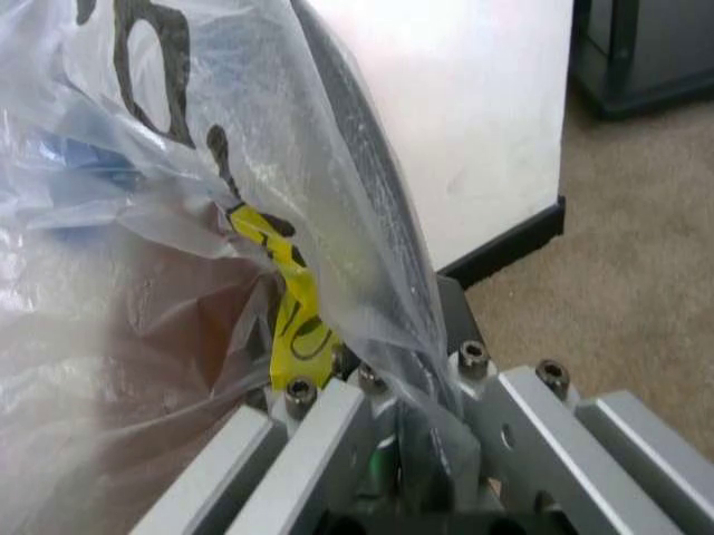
[request] How far back from the spot at <377, 424> is the spot at <656, 236> along the optical axis?
[reply] 45.9 centimeters
[request] Find the depth of the spot at <428, 58>.
[reply] 41.6 centimeters
[request] What's the camera's distance to the spot at <678, 242>?
[reply] 53.2 centimeters
[request] I'd like the distance from the camera to the spot at <513, 33>.
[reply] 43.4 centimeters
